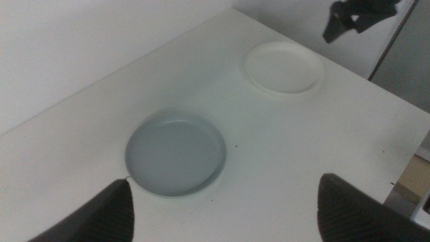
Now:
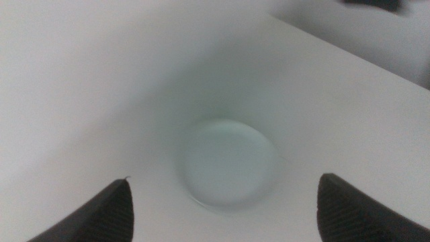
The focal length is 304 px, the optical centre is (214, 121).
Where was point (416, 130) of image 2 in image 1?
[360, 120]
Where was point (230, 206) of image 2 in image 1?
[184, 196]
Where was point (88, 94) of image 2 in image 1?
[33, 82]
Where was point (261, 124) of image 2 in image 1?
[217, 114]
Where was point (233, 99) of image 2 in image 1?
[189, 89]
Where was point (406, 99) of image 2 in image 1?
[352, 91]
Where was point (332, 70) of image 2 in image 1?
[285, 62]
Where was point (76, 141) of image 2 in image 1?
[21, 132]
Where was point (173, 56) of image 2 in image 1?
[127, 43]
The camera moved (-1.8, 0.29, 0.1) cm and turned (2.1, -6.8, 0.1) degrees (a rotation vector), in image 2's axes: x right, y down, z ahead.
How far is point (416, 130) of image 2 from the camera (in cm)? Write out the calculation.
In image 1: (360, 120)
Lens distortion: small
Without the rotation = (360, 120) rotated by (-2.1, 6.8, -0.1) degrees = (407, 131)
Parallax in x = 407 − 416 = -9 px, too small to triangulate
Depth ≈ 60.6 cm
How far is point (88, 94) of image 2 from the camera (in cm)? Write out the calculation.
In image 1: (33, 82)
Lens distortion: small
Without the rotation = (33, 82) rotated by (-2.1, 6.8, -0.1) degrees = (79, 96)
Parallax in x = 79 − 88 = -9 px, too small to triangulate
Depth ≈ 62.0 cm
